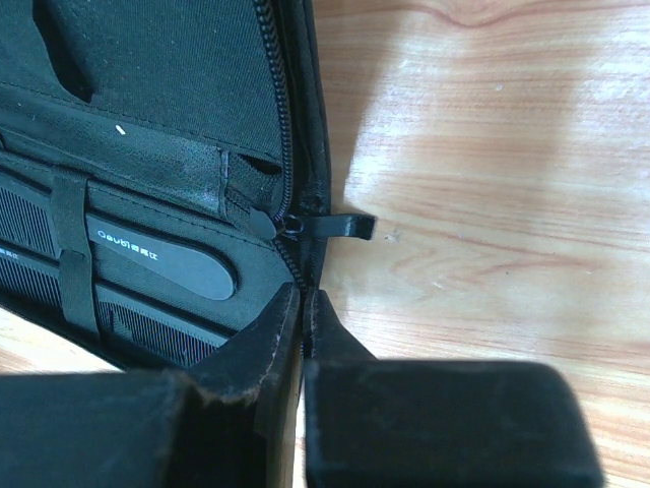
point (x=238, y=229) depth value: 15 cm
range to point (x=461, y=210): 13 cm
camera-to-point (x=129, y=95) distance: 14 cm
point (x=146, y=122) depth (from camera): 14 cm
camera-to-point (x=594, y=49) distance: 10 cm
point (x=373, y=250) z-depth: 14 cm
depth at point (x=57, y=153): 17 cm
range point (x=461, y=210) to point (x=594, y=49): 5 cm
